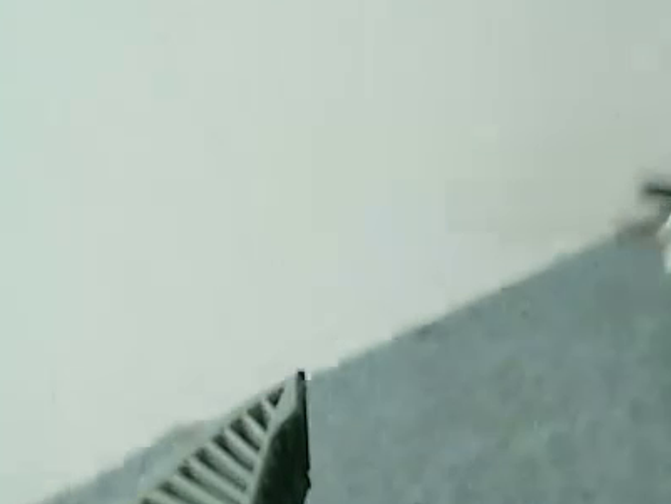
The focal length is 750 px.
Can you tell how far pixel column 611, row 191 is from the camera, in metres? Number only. 0.560
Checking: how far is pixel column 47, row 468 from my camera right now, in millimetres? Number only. 544
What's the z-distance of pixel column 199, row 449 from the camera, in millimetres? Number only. 103
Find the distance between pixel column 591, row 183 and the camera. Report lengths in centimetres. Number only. 55.4
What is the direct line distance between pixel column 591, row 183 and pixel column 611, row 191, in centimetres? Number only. 1.9
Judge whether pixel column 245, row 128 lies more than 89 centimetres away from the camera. no
